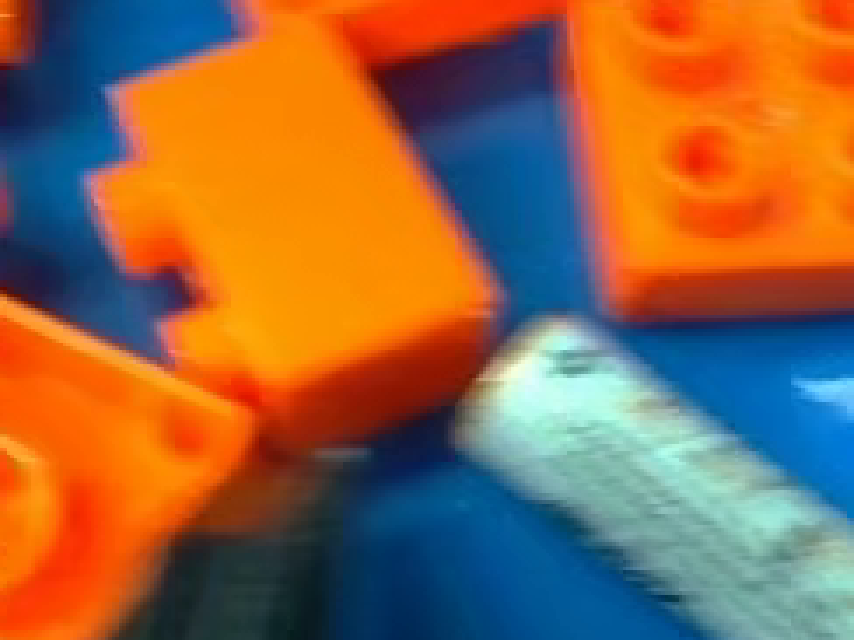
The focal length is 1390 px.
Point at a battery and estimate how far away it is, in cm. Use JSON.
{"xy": [568, 421], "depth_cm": 11.0}
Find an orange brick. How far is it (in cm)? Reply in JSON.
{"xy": [761, 159], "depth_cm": 11.9}
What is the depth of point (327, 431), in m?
0.114
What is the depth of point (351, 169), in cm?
11.6
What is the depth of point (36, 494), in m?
0.102
